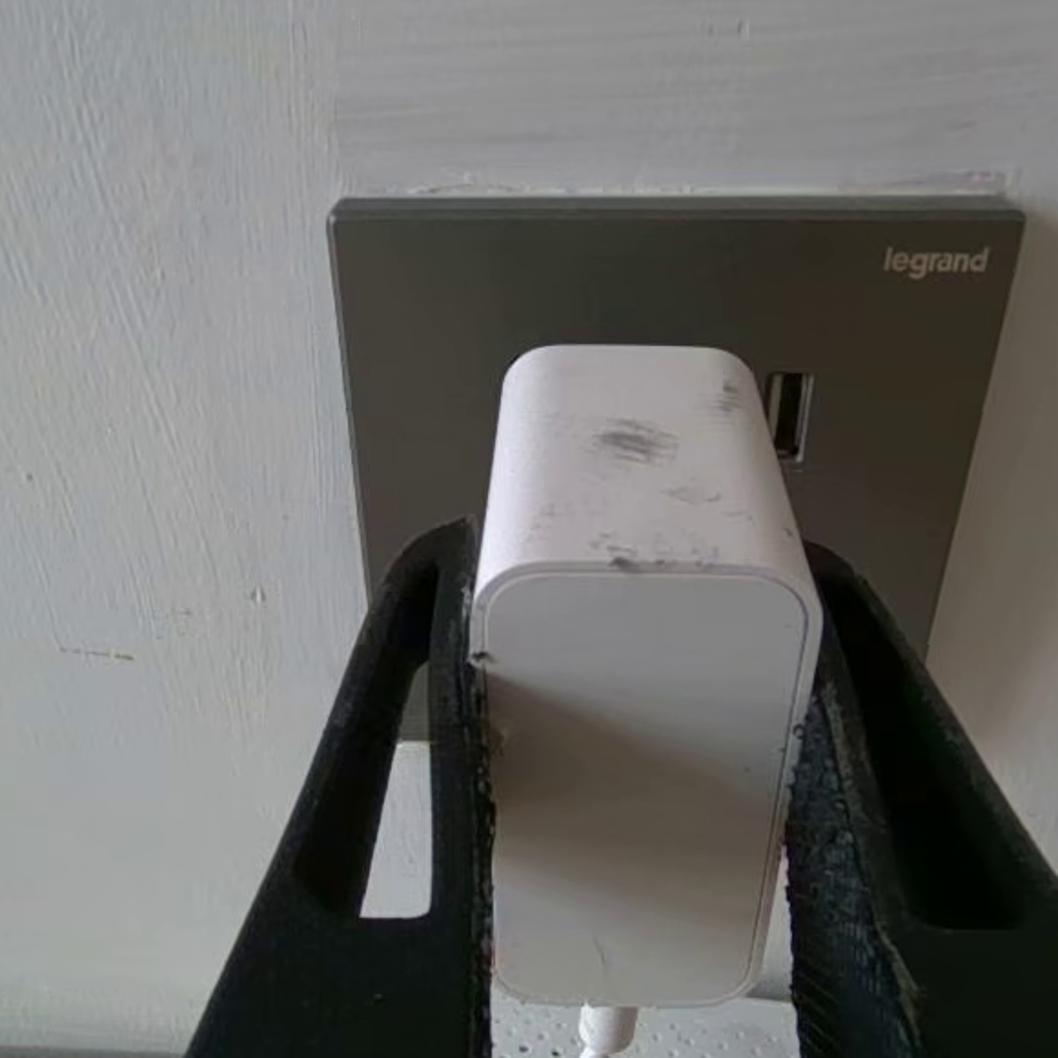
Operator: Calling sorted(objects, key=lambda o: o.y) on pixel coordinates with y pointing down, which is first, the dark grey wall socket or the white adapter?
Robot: the dark grey wall socket
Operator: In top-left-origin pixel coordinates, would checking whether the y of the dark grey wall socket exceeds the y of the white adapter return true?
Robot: no
